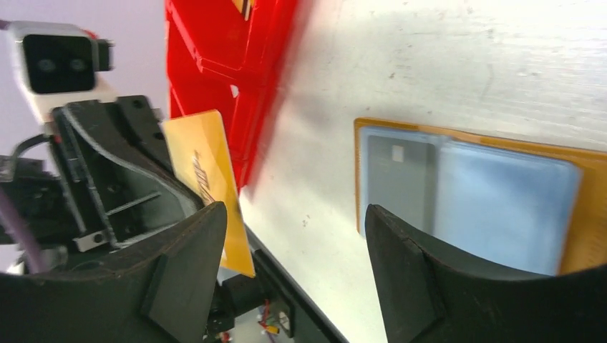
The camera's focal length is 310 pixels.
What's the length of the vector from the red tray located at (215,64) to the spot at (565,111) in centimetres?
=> 27.5
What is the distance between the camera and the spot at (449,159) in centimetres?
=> 17.6
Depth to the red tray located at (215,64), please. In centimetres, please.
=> 30.5
